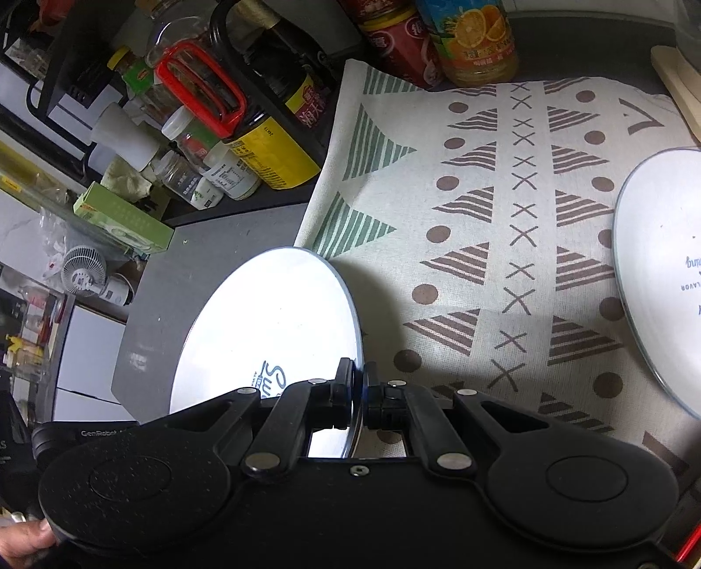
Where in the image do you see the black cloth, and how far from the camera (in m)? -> I can't spot any black cloth.
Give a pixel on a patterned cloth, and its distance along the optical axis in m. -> (503, 218), 0.197m
